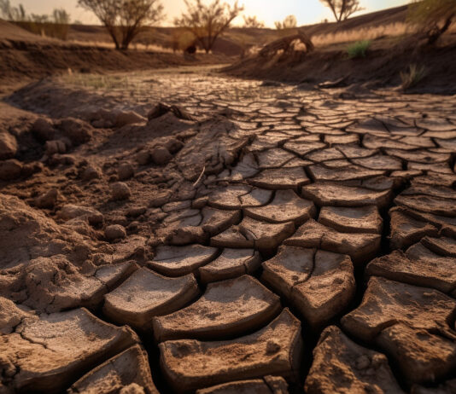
So which is further, the small rock located at column 81, row 213 or the curled mud flake located at column 221, row 312? Format: JSON -> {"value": "small rock"}
How long is the curled mud flake located at column 221, row 312 in actual size? (Unit: centimetres) Format: JSON -> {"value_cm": 23.7}
How big is the small rock located at column 81, row 213 along its longest side? (Unit: centimetres) Format: JSON -> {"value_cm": 10.2}
